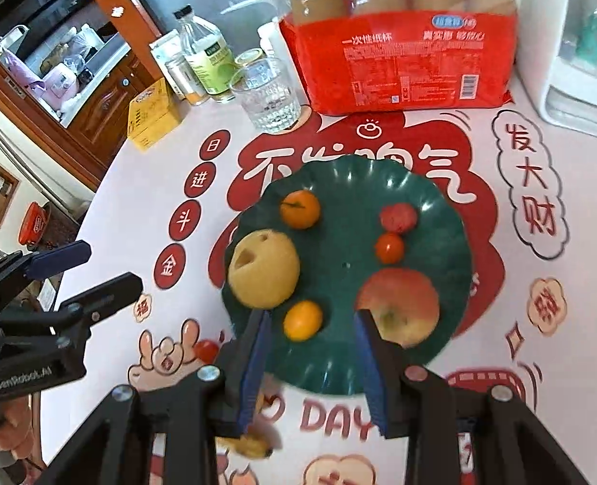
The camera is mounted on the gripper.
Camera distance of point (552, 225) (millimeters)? About 232mm from the camera.
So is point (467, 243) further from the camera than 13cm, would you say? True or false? true
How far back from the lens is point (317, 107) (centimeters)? About 37.7cm from the camera.
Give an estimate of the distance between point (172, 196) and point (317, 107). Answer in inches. It's about 9.9in.
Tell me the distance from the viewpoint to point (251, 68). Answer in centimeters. 42.6cm or so.
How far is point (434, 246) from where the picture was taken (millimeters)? 254mm, roughly.
